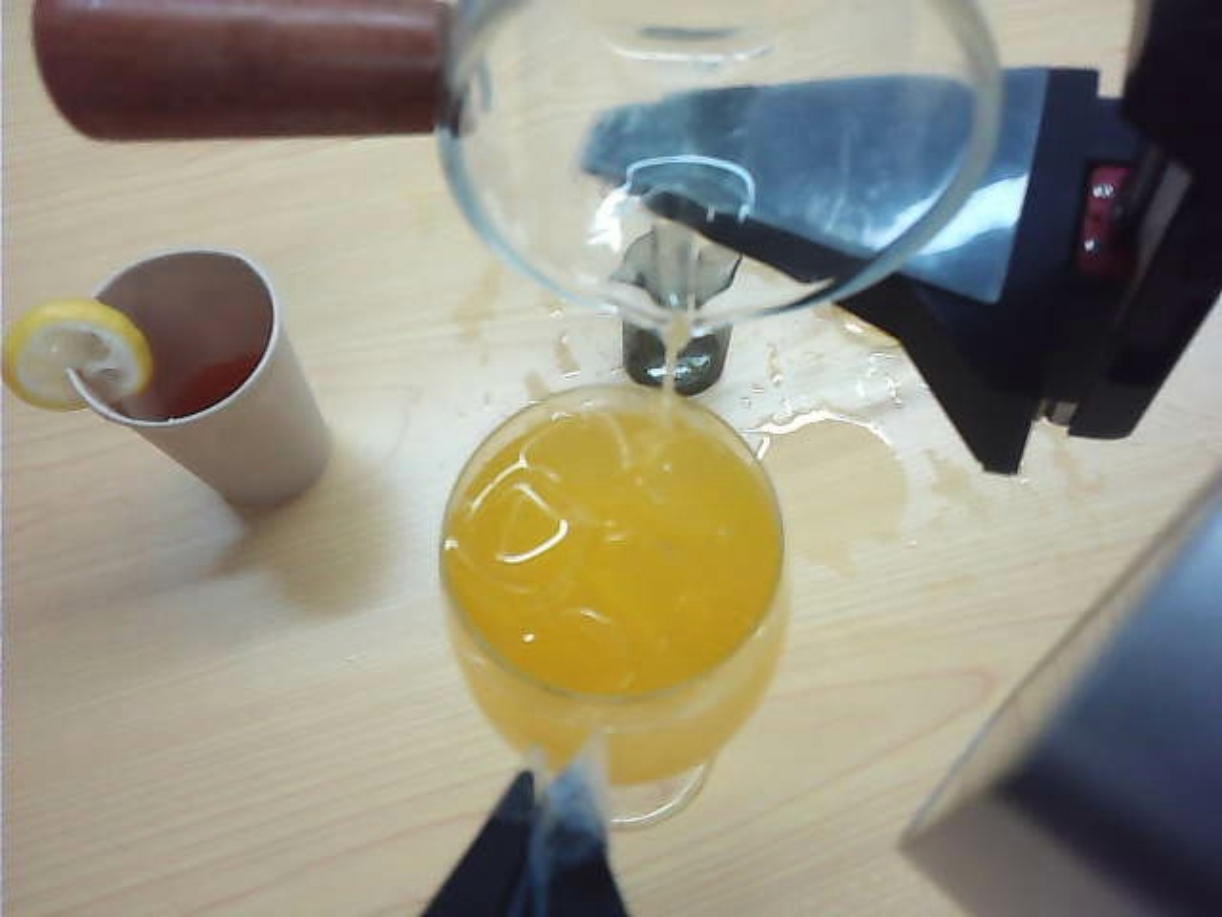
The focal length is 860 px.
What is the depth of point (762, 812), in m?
0.323
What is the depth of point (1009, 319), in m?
0.120
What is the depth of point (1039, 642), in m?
0.352
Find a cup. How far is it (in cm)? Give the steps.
Pixel: (226, 405)
Opposite edges: (162, 452), (272, 287)
Apparent size = √((272 − 162)² + (452 − 287)²) = 198 px
Actual size ≈ 7.1 cm
Distance from the camera = focal length × actual size / apparent size = 860 × 7.1 / 198 = 30.8 cm
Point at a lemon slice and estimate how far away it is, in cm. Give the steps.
Pixel: (83, 335)
Opposite edges: (78, 300), (78, 407)
Apparent size = 407 − 300 = 107 px
Actual size ≈ 3.7 cm
Distance from the camera = focal length × actual size / apparent size = 860 × 3.7 / 107 = 29.7 cm
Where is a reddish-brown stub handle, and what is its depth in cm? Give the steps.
Pixel: (134, 67)
Opposite edges: (41, 69), (440, 69)
Apparent size = 440 − 41 = 399 px
Actual size ≈ 4.4 cm
Distance from the camera = focal length × actual size / apparent size = 860 × 4.4 / 399 = 9.5 cm
